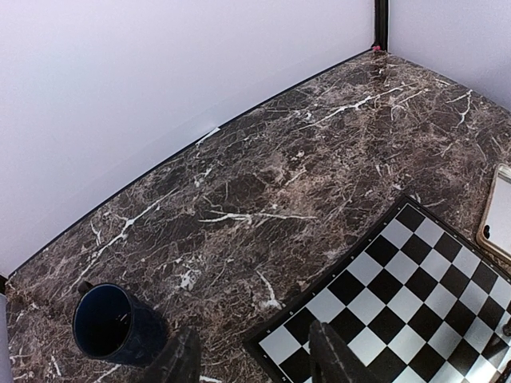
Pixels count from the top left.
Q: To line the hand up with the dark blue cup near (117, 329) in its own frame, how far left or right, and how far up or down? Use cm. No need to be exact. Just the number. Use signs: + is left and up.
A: (+18, -20)
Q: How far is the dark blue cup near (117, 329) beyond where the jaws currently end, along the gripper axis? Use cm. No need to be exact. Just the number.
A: 14
